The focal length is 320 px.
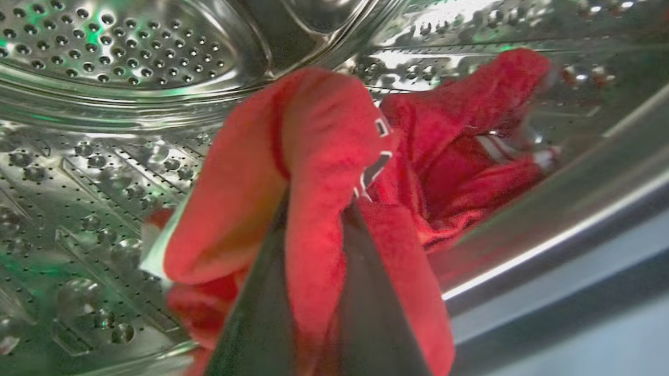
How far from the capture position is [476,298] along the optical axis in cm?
16.5

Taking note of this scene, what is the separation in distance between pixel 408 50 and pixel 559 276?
28.4cm

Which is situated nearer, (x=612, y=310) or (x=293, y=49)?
(x=612, y=310)

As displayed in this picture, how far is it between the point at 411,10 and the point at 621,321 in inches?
13.20

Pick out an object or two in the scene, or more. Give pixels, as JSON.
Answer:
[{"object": "clothes", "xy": [327, 128]}]

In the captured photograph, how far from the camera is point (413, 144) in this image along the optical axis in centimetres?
22.5

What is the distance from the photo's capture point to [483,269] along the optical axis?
165mm

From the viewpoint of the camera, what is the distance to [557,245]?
14.8 centimetres

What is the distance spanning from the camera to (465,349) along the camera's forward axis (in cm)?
16.0

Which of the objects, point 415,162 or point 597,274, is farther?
point 415,162

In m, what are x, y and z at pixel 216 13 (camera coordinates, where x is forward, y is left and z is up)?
(0.315, 0.122, 0.181)

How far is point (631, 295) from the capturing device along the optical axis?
133mm

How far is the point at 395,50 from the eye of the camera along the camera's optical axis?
0.364 m

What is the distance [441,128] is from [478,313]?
0.124m

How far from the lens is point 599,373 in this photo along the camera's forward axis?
13.5 centimetres

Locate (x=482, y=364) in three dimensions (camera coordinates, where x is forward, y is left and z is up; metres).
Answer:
(0.156, -0.069, -0.082)

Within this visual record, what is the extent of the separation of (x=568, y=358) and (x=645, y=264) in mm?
51

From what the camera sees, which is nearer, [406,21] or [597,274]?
[597,274]
